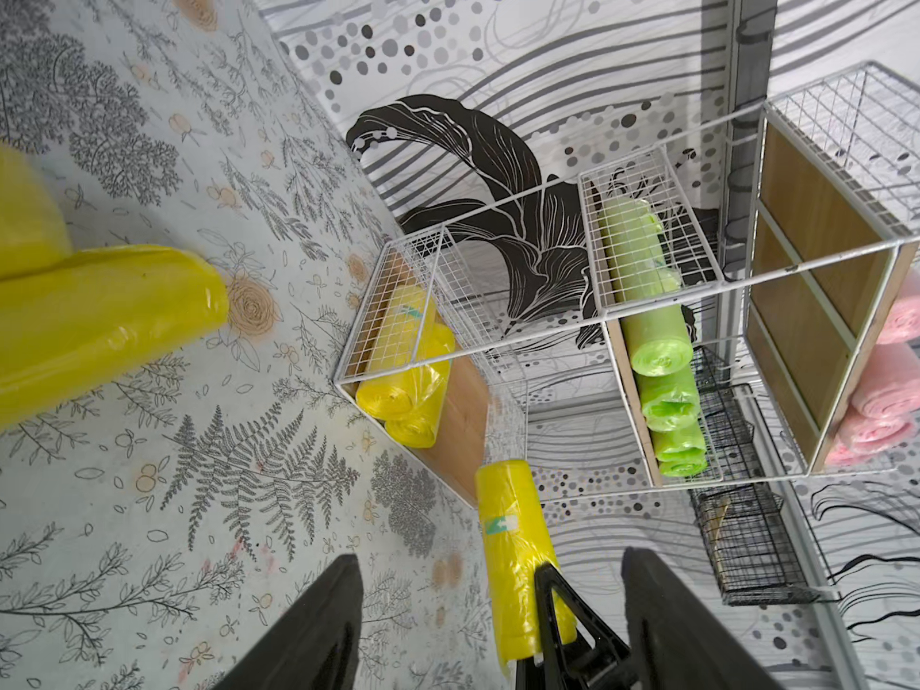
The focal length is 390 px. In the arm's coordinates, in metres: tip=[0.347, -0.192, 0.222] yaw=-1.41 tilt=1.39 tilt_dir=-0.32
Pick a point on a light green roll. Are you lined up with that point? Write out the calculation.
Light green roll: pixel (668, 394)
Where the gripper would land, going straight down: (7, 592)
Gap right in the picture ≈ 0.232 m
Gap up in the picture ≈ 0.142 m
Picture right, in the arm's axes = (cos(yaw), sin(yaw)) = (cos(-1.41), sin(-1.41)) = (0.160, -0.987)
Picture up, in the arm's axes = (-sin(yaw), cos(yaw)) = (0.987, 0.160)
Move = gap right × picture right + gap up × picture up = 0.232 × (0.160, -0.987) + 0.142 × (0.987, 0.160) = (0.177, -0.206) m
New position = tip + move = (0.347, -0.192) + (0.177, -0.206) = (0.524, -0.398) m
Distance to move = √(0.177² + (-0.206)²) = 0.272 m
Lined up (within 0.02 m)? 0.272 ≥ 0.02, so no
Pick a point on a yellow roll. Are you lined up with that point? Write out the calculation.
Yellow roll: pixel (518, 549)
Where the gripper would land, going straight down: (7, 592)
Gap right in the picture ≈ 0.220 m
Gap up in the picture ≈ 0.034 m
Picture right, in the arm's axes = (cos(yaw), sin(yaw)) = (cos(-1.41), sin(-1.41)) = (0.160, -0.987)
Picture up, in the arm's axes = (-sin(yaw), cos(yaw)) = (0.987, 0.160)
Move = gap right × picture right + gap up × picture up = 0.220 × (0.160, -0.987) + 0.034 × (0.987, 0.160) = (0.069, -0.212) m
New position = tip + move = (0.347, -0.192) + (0.069, -0.212) = (0.416, -0.404) m
Distance to move = √(0.069² + (-0.212)²) = 0.223 m
Lined up (within 0.02 m)? 0.223 ≥ 0.02, so no
